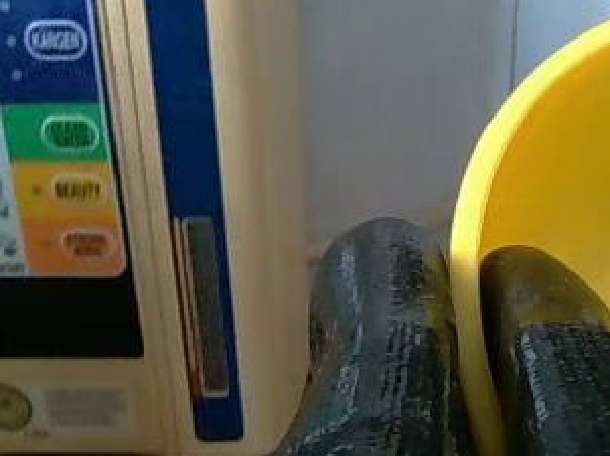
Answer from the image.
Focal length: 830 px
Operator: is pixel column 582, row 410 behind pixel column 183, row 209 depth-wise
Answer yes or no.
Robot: no
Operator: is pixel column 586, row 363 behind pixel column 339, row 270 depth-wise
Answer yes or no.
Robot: no
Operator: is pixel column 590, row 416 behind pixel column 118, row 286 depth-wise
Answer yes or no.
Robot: no
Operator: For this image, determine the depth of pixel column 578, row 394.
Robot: The camera is 64 mm from pixel column 578, row 394.
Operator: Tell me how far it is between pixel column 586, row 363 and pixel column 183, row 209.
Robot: About 227 mm apart.
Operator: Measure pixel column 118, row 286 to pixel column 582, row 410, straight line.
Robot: My estimate is 246 mm.
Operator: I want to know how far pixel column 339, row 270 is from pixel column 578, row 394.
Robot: About 31 mm apart.
